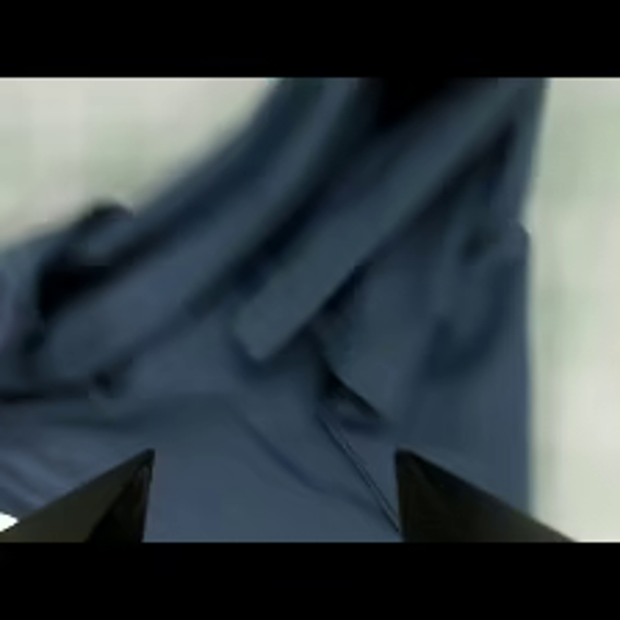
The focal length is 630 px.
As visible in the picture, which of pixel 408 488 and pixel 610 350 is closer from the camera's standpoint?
pixel 408 488

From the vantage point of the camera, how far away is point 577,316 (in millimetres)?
294

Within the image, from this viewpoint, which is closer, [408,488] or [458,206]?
[408,488]

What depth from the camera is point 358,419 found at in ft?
1.14

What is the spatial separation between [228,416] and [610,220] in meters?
0.22

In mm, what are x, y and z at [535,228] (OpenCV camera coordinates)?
(122, -53, 291)

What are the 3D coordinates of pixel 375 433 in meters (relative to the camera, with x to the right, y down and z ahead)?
(0.058, 0.048, 0.346)

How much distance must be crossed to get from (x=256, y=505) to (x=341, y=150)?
0.662 feet

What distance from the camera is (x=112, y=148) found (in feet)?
1.21

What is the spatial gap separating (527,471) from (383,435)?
0.07m

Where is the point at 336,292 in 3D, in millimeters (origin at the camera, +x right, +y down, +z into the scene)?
(36, -28, 336)

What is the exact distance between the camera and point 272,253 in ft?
1.12

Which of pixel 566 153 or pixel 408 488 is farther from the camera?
pixel 566 153

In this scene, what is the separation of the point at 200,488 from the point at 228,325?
0.322ft

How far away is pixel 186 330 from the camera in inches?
14.17

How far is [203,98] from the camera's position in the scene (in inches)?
13.34

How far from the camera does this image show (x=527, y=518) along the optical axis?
0.14 m

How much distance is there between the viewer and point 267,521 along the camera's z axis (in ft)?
1.21

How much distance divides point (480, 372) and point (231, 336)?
0.14m

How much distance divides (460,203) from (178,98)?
0.16m

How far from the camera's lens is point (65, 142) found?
38.0 centimetres
